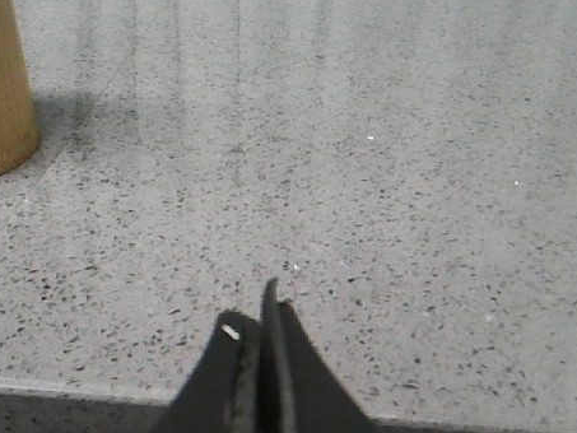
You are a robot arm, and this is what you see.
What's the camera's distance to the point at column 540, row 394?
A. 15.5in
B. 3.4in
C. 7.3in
C
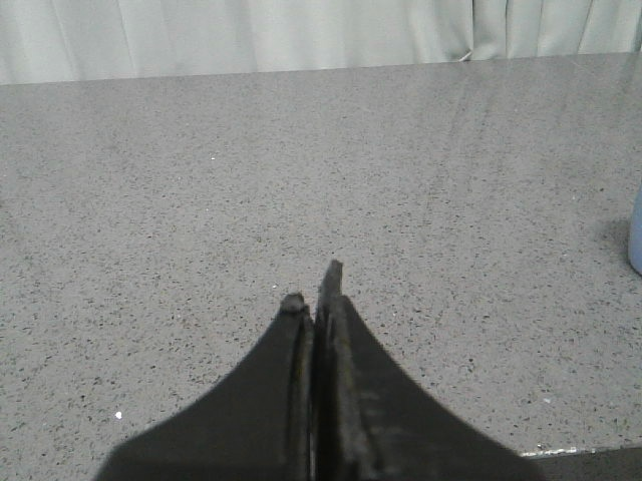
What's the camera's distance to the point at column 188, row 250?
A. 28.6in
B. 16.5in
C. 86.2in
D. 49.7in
B
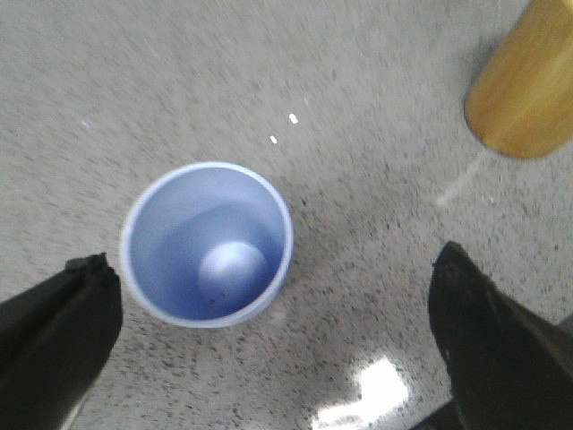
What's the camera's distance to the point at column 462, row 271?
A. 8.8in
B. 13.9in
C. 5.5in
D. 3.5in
D
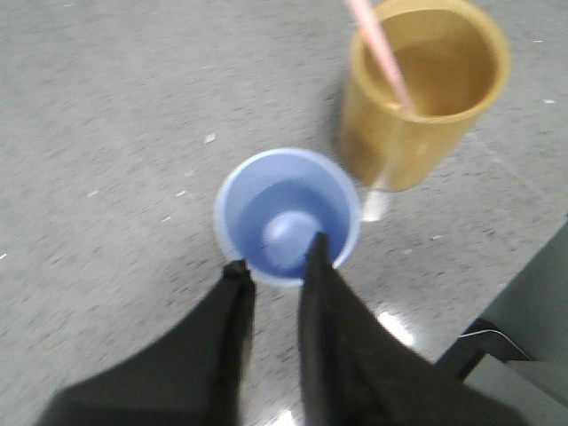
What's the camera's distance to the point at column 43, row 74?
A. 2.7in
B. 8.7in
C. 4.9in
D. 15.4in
D
